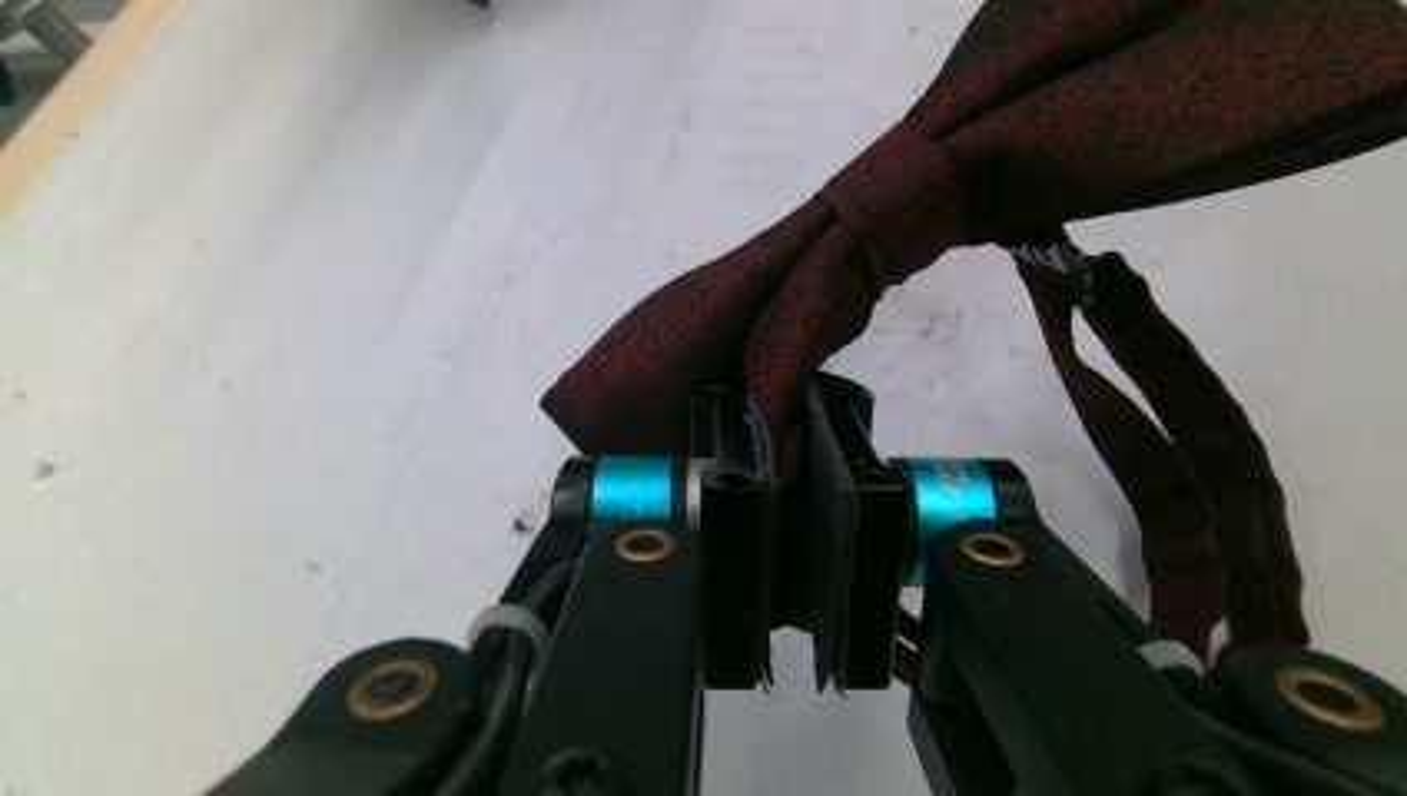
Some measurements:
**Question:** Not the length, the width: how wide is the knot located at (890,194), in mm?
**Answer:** 13 mm

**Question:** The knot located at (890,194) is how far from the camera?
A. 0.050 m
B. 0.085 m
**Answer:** B

